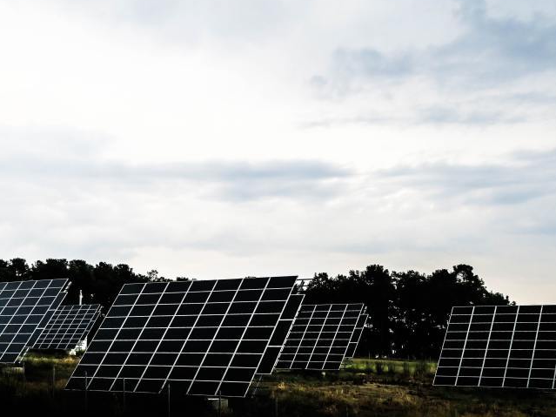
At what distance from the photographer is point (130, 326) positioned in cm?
3120

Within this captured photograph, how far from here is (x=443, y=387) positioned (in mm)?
43478

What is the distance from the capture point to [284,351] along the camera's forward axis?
5550 cm

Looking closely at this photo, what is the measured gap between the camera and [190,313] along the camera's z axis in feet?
98.6

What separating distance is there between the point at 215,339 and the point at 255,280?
3.36 m

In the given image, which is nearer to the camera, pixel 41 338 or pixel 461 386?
pixel 461 386

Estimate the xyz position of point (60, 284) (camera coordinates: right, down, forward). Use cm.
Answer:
(-1342, 468, 4578)

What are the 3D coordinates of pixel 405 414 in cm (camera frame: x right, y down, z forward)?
(469, 760, 2830)

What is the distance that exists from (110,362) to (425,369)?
36.2 metres

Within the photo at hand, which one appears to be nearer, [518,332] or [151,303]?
[151,303]

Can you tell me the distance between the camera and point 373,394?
38460 millimetres

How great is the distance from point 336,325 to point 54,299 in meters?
21.5

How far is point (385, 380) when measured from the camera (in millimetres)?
48911

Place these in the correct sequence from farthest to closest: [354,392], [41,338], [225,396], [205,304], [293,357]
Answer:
[41,338]
[293,357]
[354,392]
[205,304]
[225,396]

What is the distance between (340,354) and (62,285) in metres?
19.8

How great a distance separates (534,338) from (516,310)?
2948 mm

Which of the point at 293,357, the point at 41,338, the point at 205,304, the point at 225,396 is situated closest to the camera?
the point at 225,396

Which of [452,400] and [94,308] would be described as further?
[94,308]

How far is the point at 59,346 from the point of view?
230 feet

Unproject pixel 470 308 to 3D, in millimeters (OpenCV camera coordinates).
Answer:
(11265, 5887, 45441)

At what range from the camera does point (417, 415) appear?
2685 cm

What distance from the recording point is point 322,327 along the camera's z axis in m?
57.0

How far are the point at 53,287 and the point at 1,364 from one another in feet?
20.2
